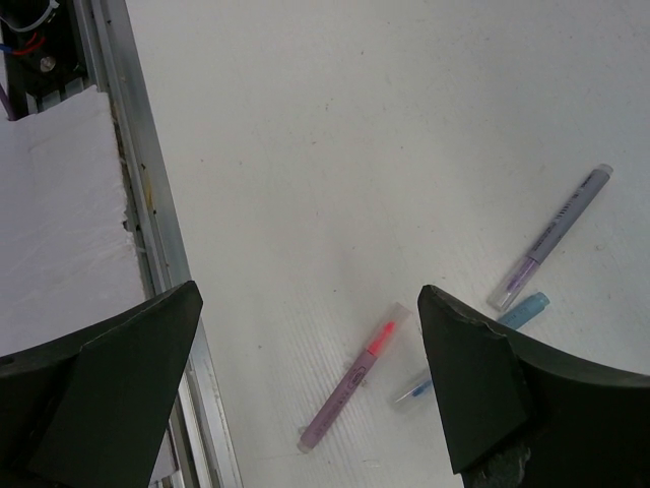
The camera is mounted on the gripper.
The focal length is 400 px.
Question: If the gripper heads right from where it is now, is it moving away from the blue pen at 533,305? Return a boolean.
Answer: false

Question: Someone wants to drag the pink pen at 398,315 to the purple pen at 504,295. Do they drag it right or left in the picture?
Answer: right

